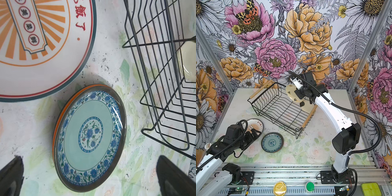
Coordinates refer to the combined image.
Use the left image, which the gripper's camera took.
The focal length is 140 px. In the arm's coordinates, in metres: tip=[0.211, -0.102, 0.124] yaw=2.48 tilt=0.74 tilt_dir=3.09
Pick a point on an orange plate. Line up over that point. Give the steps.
Orange plate: at (67, 105)
Going straight down, the gripper lands at: (37, 122)
Error right in the image ≈ 0.032 m
Error up in the image ≈ 0.022 m
Image right, in the arm's axes = (cos(yaw), sin(yaw)) = (cos(2.48), sin(2.48)) = (-0.789, 0.614)
Image up, in the arm's axes = (-sin(yaw), cos(yaw)) = (-0.614, -0.789)
Move = error right · image right + error up · image up = 0.032 · (-0.789, 0.614) + 0.022 · (-0.614, -0.789) = (-0.039, 0.002) m
Target = tip + move = (0.211, -0.102) + (-0.039, 0.002) = (0.172, -0.100) m
Length of the move = √((-0.039)² + 0.002²) = 0.039 m
Lined up to begin with (within 0.02 m)? 0.039 ≥ 0.02, so no
